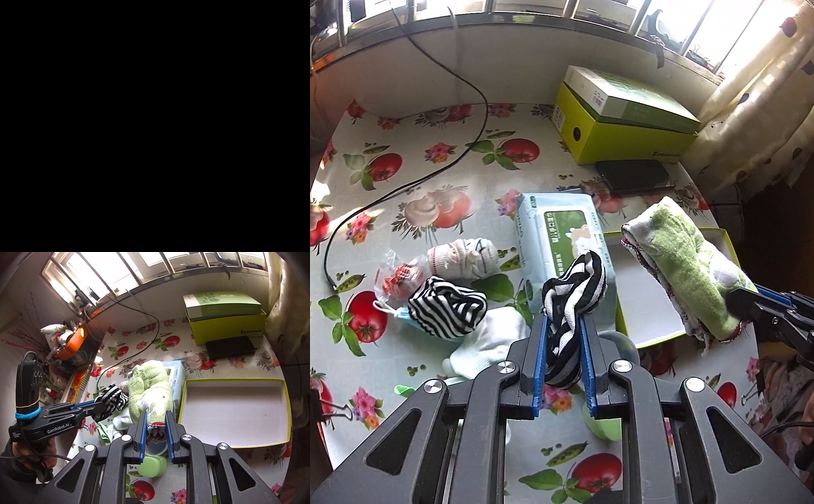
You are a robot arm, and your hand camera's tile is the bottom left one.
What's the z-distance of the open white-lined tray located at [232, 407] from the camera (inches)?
9 inches

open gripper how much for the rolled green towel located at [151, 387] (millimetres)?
51 millimetres

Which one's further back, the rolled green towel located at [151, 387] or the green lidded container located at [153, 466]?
the green lidded container

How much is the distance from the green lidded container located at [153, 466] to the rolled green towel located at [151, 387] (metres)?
0.17 metres

